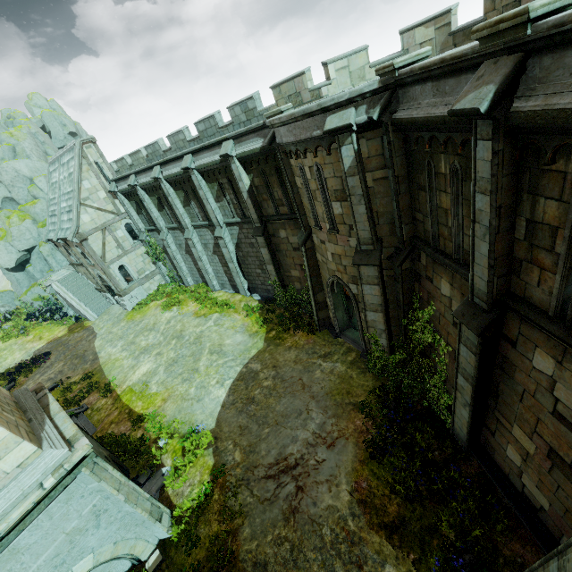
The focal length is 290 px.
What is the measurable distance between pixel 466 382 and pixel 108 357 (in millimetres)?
22113

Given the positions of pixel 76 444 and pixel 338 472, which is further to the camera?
pixel 338 472

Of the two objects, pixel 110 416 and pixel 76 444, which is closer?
pixel 76 444

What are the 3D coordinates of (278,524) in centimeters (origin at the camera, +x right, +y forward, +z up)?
(-24, 901, -750)

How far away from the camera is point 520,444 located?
23.3 feet

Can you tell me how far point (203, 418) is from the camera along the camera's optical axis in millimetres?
13305

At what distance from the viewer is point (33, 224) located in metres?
31.7

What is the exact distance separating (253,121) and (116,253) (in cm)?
1646

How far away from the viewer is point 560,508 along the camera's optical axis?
21.0 ft

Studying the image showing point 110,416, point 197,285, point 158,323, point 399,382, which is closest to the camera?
point 399,382

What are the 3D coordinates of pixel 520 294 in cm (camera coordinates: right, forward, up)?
(478, 583, -17)

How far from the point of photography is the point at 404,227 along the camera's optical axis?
9047 mm

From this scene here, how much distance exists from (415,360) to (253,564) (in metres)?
8.47

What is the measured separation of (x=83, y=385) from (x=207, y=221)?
13.6m

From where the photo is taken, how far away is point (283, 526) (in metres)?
8.91

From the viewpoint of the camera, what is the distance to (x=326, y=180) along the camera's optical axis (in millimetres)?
9812

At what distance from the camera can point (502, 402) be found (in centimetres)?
732

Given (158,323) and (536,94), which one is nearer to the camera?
(536,94)

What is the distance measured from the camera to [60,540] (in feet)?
23.7

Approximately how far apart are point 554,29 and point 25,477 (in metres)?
12.3

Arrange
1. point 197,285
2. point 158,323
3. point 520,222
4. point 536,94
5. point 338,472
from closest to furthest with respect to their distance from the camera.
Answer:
point 536,94 → point 520,222 → point 338,472 → point 158,323 → point 197,285

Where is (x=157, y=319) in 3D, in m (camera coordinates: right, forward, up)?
(-10.20, 22.75, -2.67)

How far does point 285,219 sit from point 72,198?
18.3 metres
